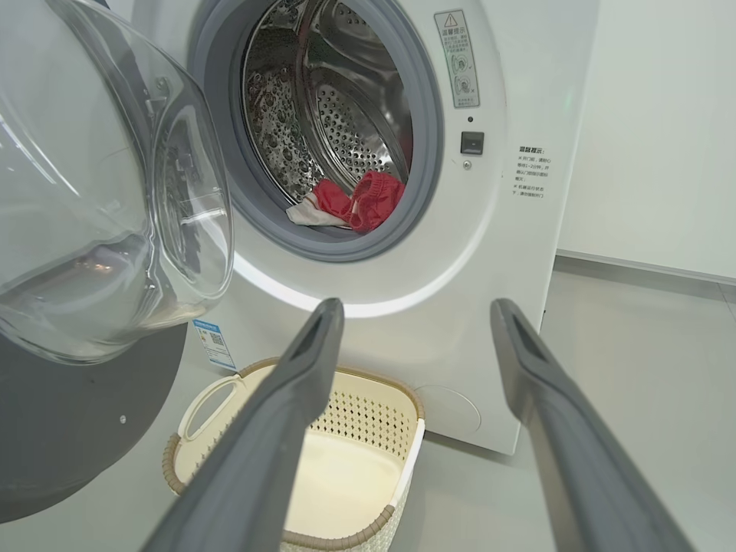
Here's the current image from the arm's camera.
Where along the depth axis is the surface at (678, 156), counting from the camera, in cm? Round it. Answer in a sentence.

The range from the camera to the surface at (678, 156) is 76 centimetres.

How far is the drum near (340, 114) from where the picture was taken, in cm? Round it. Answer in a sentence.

In camera coordinates, the drum near (340, 114) has a depth of 82 centimetres.

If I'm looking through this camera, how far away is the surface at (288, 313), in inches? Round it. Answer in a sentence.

Seen from the camera, the surface at (288, 313) lies at a depth of 22 inches.

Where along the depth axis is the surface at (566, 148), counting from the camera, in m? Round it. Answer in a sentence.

Looking through the camera, the surface at (566, 148) is about 0.32 metres away.

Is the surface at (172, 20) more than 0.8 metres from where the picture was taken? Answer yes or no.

no

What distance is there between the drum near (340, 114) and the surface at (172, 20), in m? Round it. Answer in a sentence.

The actual distance between the drum near (340, 114) and the surface at (172, 20) is close to 0.41 metres.

